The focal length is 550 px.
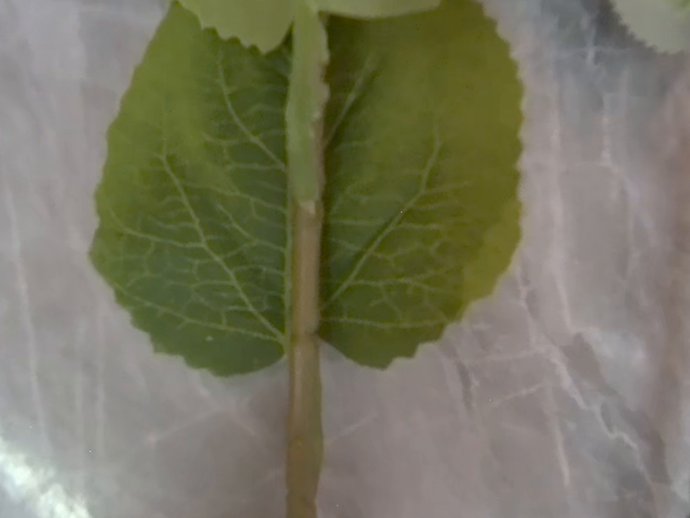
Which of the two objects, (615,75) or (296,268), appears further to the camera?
(615,75)

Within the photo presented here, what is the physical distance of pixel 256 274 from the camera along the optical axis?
93 mm

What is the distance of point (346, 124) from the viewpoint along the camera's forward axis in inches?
3.77

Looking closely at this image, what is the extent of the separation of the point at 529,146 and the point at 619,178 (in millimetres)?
20

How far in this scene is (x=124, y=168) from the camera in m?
0.094

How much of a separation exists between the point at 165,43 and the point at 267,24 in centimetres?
2.0

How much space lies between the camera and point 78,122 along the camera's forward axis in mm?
96

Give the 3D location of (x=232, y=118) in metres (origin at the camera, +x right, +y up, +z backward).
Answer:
(-0.019, 0.022, -0.093)

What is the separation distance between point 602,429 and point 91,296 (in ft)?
0.326

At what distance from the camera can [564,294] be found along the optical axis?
0.111 metres

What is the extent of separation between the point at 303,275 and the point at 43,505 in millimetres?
58

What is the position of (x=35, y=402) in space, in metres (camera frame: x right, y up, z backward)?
(-0.054, -0.023, -0.089)

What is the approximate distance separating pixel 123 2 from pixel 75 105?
0.020m

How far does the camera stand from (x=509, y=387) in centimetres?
10.7

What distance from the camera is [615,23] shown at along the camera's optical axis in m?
0.120

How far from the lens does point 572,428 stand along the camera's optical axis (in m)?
0.108

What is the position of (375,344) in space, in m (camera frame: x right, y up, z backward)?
(0.005, -0.014, -0.096)

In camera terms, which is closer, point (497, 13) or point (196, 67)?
point (196, 67)

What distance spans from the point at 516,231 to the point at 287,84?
4.6 cm

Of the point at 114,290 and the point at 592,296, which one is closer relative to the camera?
the point at 114,290

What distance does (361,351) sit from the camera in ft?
0.314
